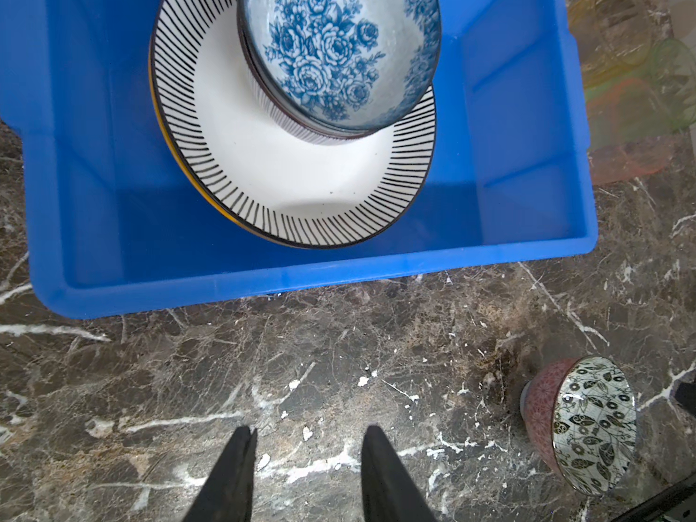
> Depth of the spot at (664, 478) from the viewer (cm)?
46.1 cm
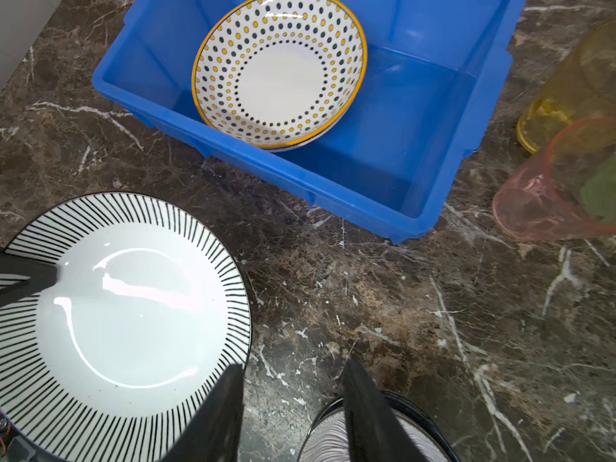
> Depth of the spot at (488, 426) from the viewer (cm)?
25.3 cm
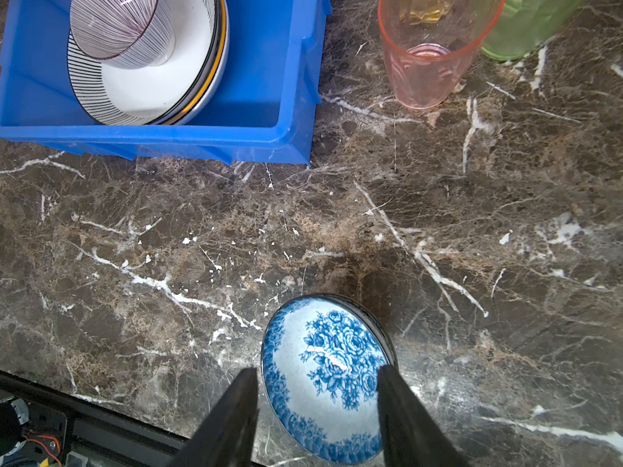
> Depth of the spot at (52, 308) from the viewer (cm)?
39.7 cm
